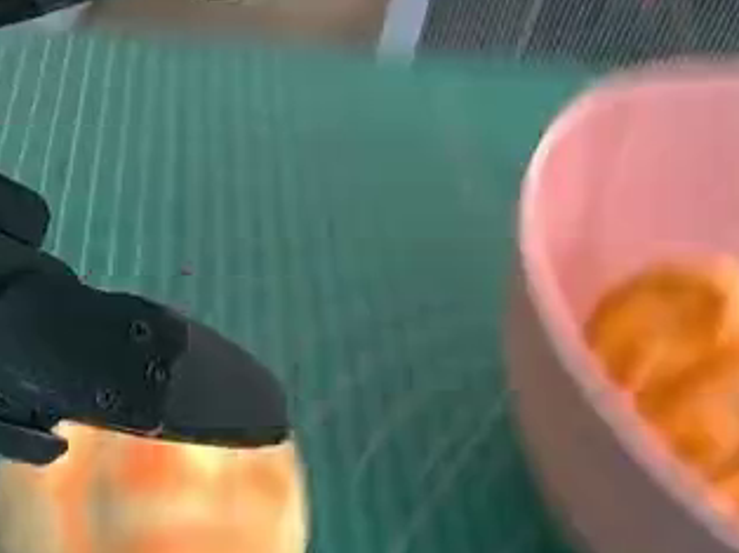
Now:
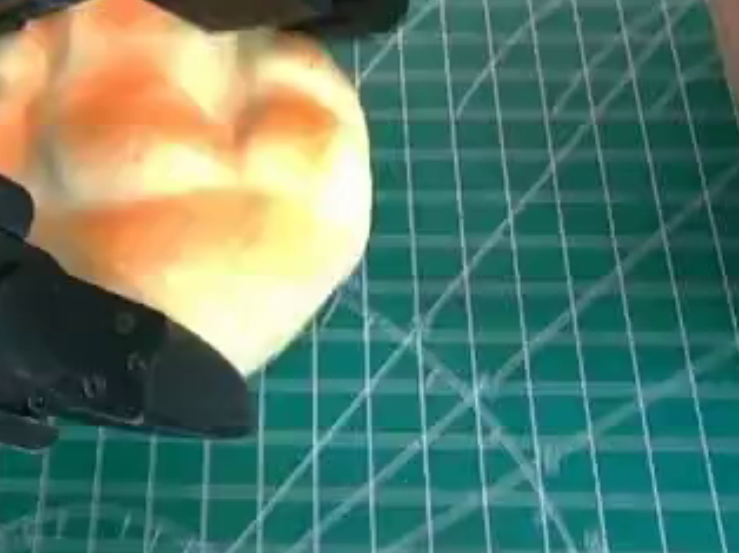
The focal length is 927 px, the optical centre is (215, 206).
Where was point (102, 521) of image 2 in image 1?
out of view
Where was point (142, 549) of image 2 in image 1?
out of view
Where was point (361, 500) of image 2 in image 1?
out of view
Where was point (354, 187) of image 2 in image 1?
[298, 530]
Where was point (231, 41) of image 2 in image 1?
hidden
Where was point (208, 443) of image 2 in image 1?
out of view
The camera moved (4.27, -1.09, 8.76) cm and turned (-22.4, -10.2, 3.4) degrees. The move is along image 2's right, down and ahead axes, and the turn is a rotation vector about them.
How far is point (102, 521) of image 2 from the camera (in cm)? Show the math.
In image 1: out of view, so can't triangulate
Depth ≈ 16.0 cm
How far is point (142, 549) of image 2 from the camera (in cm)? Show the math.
In image 1: out of view, so can't triangulate
Depth ≈ 15.7 cm
